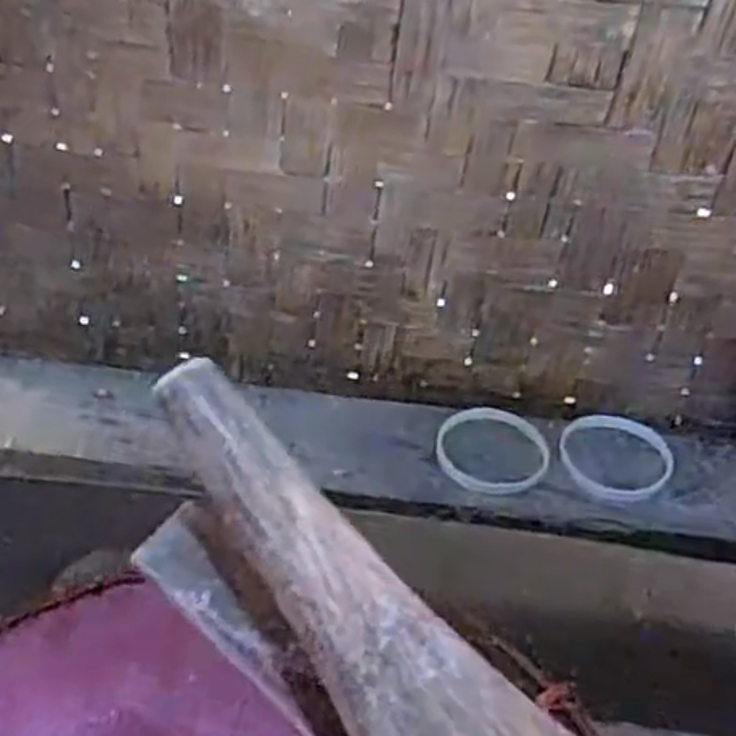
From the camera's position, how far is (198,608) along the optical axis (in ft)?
0.965

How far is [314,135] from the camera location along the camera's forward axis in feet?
2.148

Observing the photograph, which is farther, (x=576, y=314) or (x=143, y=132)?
(x=576, y=314)

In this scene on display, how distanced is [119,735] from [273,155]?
38.3cm

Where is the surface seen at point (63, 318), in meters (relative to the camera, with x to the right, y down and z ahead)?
(-0.252, -0.041, 0.803)

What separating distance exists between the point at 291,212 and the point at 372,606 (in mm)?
475

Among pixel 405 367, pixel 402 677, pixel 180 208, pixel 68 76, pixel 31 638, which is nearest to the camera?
pixel 402 677

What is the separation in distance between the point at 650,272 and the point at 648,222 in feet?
0.160

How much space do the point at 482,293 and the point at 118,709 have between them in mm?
406

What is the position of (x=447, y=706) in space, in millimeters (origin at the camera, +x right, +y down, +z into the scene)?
(21, 91, 264)

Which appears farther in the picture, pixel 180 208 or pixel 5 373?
pixel 5 373

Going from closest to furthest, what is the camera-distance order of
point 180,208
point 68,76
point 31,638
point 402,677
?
1. point 402,677
2. point 31,638
3. point 68,76
4. point 180,208

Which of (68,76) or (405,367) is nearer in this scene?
(68,76)

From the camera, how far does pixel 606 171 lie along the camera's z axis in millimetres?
650

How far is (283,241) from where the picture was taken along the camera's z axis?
2.391 feet

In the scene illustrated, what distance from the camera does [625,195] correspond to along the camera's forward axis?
2.169 feet

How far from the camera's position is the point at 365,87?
623mm

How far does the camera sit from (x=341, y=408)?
81.7 cm

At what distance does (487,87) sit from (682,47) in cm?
11.9

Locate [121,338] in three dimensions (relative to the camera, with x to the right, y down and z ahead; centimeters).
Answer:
(-20.7, -2.5, 81.4)

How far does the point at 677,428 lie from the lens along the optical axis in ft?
2.669

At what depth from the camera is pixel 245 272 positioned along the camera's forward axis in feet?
2.472

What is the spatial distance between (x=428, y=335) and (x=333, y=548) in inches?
20.40
